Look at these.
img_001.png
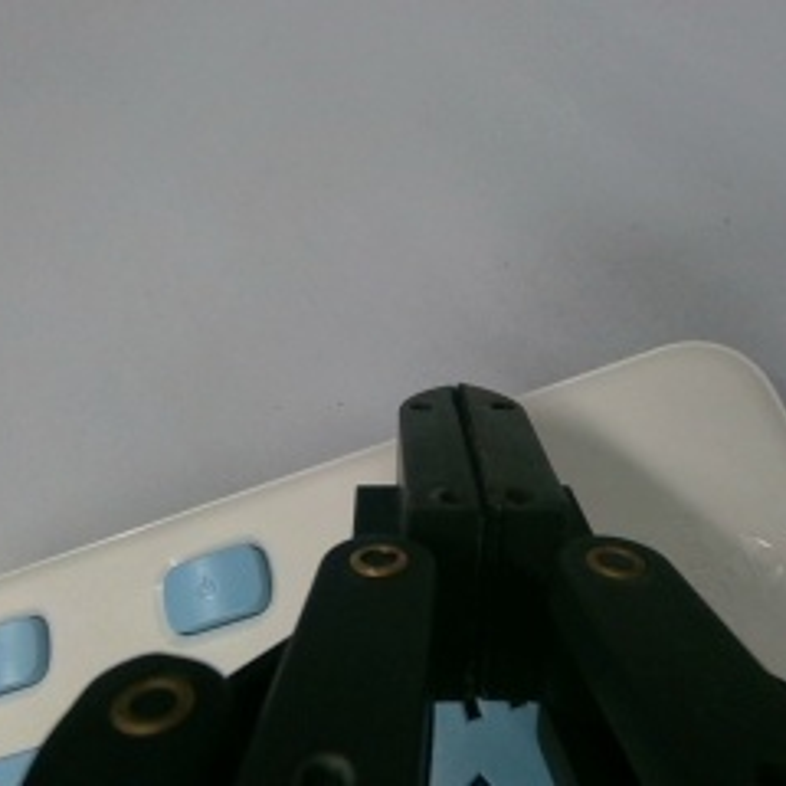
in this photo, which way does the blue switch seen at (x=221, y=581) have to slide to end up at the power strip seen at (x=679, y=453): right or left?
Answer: Right
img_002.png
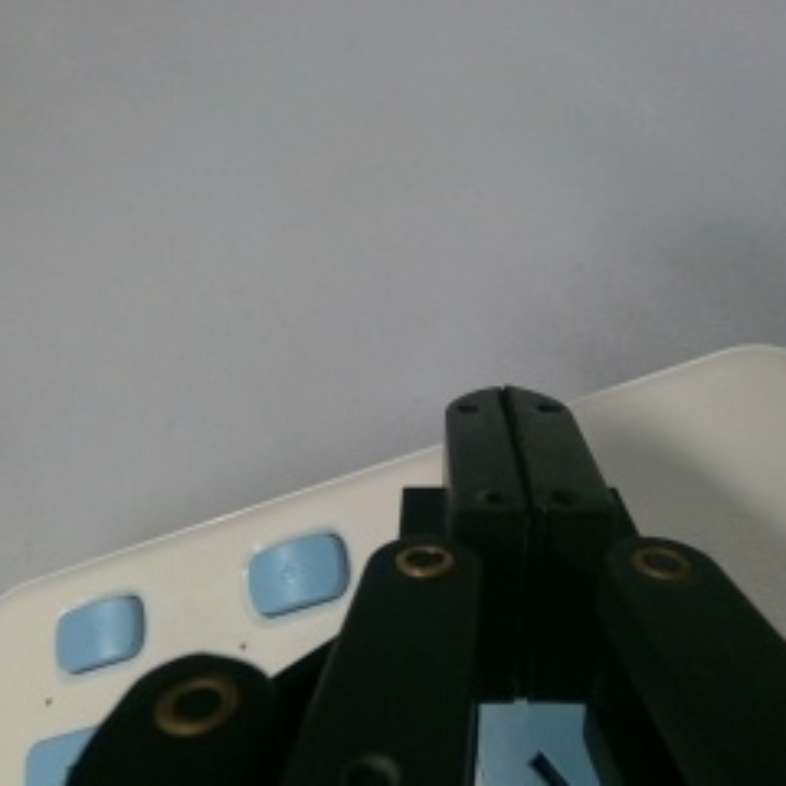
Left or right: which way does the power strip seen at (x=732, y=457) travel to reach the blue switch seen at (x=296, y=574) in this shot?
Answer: Left
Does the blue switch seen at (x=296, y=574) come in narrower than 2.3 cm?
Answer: Yes
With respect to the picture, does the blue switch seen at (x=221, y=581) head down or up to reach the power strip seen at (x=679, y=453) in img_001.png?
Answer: Up
